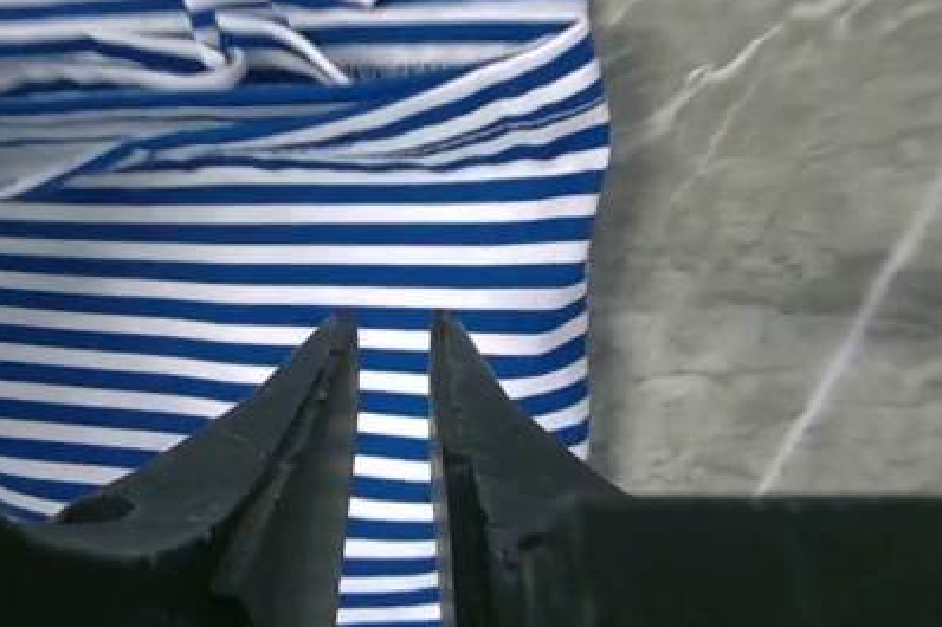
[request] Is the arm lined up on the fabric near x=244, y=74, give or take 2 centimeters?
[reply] No
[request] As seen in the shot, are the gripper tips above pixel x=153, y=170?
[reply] No
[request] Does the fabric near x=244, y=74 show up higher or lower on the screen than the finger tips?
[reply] Higher
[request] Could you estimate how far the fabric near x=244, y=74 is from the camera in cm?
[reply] 22.6
